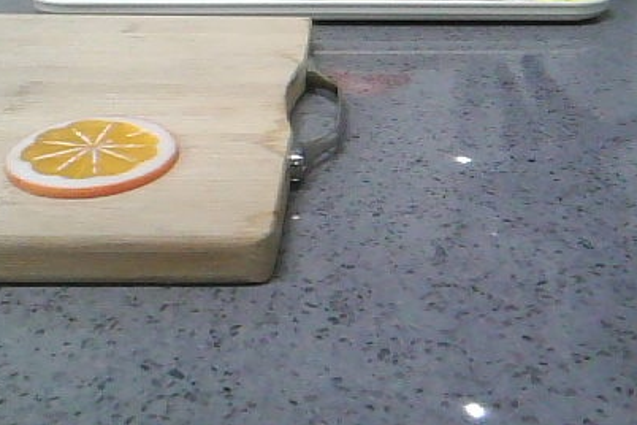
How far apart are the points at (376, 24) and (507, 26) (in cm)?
8.1
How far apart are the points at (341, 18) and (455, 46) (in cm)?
7.3
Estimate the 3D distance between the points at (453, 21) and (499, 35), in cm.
3.0
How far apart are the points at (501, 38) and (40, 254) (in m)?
0.332
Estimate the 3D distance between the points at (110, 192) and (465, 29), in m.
0.295
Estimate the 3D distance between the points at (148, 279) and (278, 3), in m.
0.281
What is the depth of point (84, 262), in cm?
22.9
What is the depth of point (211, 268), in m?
0.229
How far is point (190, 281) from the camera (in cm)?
23.0
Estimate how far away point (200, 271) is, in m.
0.228
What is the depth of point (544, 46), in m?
0.486
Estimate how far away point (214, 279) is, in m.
0.230
